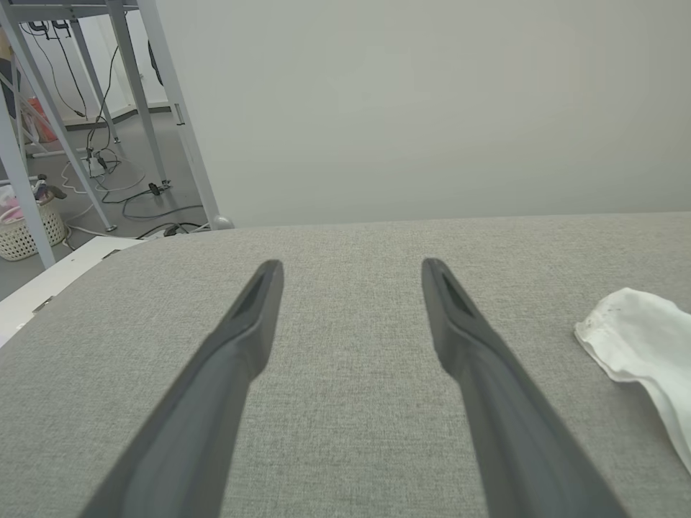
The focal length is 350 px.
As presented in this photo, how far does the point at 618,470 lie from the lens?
16.3cm

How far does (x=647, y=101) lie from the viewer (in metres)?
0.470

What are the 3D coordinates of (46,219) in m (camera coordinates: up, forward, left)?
(0.125, 1.071, 0.957)

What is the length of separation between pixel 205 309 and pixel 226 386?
231 millimetres

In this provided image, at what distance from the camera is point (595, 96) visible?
1.555ft

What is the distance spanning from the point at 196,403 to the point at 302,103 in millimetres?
533

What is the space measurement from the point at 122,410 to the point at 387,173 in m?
0.481

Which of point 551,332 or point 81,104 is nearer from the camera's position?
point 551,332

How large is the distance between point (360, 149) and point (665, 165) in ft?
1.518

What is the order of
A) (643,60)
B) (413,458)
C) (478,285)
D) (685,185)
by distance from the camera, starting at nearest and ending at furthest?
1. (413,458)
2. (478,285)
3. (643,60)
4. (685,185)

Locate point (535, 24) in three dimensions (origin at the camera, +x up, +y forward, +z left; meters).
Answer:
(0.299, 0.431, -0.242)

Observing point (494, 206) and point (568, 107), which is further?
point (494, 206)

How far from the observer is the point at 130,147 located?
6.768ft

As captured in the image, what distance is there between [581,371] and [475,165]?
0.414 meters

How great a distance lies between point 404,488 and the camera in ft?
0.544

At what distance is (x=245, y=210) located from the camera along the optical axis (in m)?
0.658

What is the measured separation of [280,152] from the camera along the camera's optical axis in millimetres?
577

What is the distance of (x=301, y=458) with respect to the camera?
7.10 inches

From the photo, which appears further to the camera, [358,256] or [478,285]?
[358,256]

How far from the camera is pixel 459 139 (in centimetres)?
53.1

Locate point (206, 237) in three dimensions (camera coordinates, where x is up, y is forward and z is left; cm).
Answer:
(2.6, 40.1, 16.0)

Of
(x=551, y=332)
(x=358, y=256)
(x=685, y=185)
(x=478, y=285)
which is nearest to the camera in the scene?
(x=551, y=332)

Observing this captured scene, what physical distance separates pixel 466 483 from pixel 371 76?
49.0 cm
